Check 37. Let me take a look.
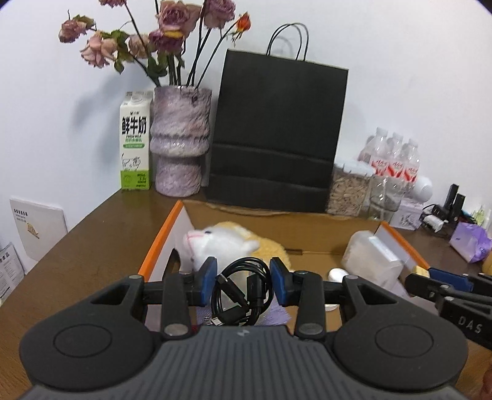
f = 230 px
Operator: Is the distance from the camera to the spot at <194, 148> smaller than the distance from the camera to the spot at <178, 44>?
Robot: No.
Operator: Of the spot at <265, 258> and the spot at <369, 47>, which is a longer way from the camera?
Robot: The spot at <369, 47>.
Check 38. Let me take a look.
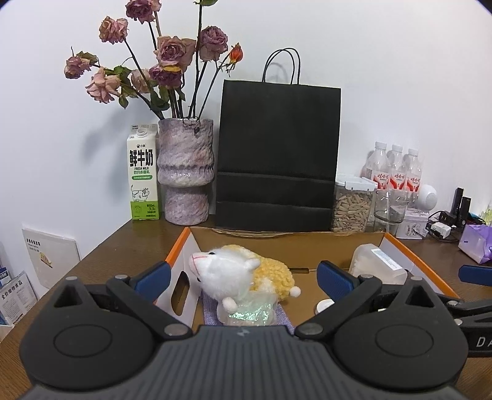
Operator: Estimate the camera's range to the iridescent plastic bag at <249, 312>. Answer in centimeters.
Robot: 20.1 cm.
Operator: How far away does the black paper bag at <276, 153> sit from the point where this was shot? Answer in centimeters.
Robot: 46.8 cm.
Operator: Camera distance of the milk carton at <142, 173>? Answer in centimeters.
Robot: 50.6 cm.
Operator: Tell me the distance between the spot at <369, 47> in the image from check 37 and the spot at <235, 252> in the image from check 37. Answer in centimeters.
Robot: 62.3 cm.
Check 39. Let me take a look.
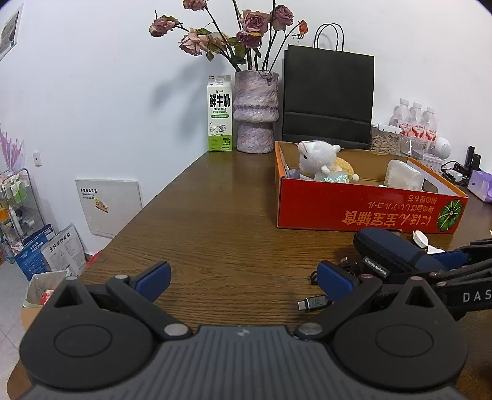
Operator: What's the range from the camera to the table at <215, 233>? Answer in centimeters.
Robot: 29.5 cm.
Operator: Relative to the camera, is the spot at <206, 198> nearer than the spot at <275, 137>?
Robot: Yes.
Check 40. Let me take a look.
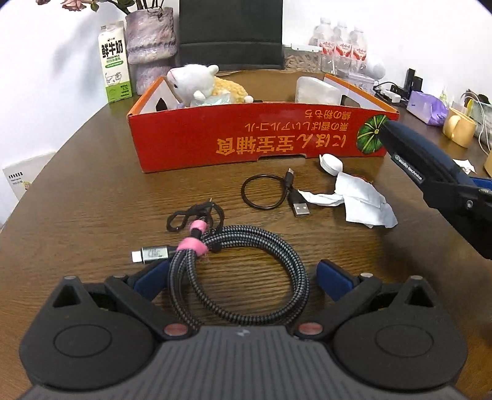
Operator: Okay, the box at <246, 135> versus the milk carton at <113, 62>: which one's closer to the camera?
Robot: The box.
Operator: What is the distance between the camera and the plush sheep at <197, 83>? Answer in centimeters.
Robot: 25.2 cm.
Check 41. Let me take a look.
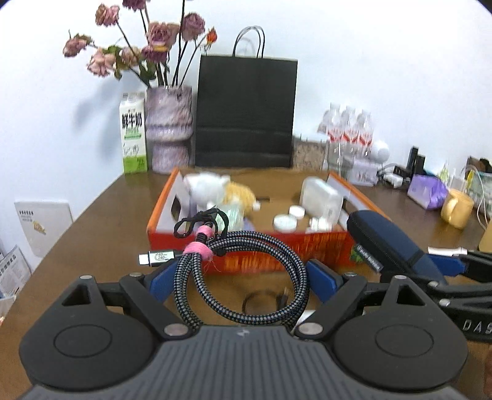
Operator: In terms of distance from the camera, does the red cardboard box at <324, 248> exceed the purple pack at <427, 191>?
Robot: No.
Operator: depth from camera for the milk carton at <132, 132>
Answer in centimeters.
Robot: 56.9 cm.
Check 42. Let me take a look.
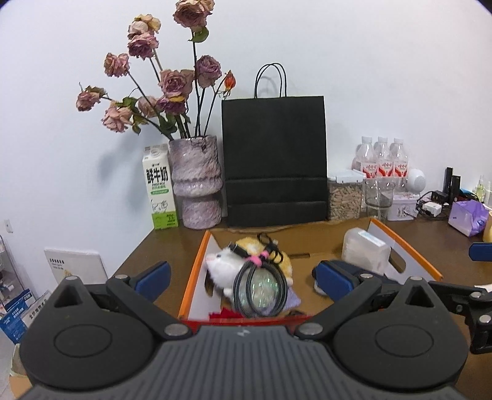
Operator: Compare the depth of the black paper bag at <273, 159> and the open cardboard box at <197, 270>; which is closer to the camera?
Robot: The open cardboard box.
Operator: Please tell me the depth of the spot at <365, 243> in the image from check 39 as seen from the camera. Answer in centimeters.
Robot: 19.4 cm.
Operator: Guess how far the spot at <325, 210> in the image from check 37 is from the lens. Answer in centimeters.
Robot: 51.8 cm.
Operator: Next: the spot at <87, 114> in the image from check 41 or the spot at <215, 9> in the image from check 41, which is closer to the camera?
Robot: The spot at <215, 9> in the image from check 41.
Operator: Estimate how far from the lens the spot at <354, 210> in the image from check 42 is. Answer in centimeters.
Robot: 58.2 cm.
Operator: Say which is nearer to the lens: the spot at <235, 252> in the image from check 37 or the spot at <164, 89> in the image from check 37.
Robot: The spot at <235, 252> in the image from check 37.
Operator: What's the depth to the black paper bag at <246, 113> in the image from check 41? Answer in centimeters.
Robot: 56.3 cm.
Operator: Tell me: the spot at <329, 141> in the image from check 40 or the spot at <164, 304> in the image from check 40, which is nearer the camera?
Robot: The spot at <164, 304> in the image from check 40.
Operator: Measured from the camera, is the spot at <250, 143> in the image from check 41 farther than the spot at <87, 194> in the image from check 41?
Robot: No.
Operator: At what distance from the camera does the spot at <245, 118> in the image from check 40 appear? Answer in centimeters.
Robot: 21.7 cm.
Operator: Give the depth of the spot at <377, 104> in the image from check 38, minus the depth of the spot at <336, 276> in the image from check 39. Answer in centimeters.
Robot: 40.2 cm.
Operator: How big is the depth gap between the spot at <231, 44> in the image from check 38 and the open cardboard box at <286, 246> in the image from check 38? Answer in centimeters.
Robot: 14.5 cm.
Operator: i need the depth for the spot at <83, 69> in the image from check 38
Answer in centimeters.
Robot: 35.7 cm.
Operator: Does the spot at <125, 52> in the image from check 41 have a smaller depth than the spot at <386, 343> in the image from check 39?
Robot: No.
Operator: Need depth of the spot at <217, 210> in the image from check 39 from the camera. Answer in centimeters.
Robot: 35.3 cm.
